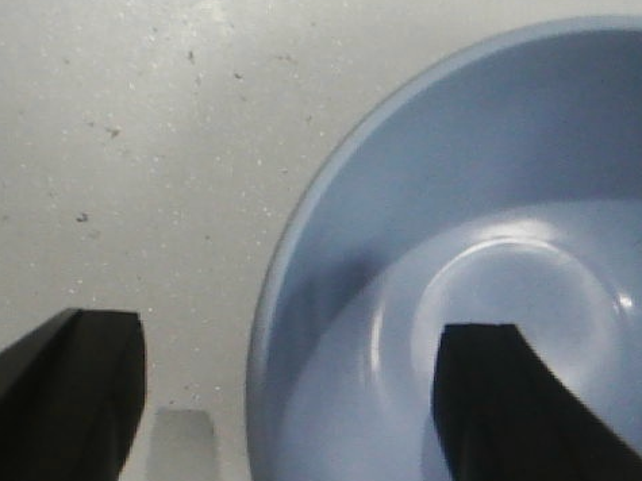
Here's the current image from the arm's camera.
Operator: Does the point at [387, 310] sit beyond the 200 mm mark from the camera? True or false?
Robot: False
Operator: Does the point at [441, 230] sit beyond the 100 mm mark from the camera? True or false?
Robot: True
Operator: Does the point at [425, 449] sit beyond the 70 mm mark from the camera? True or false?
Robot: True
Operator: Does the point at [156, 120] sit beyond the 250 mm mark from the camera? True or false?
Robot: False
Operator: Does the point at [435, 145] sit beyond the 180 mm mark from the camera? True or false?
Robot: False
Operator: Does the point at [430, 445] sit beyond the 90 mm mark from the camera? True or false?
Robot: True
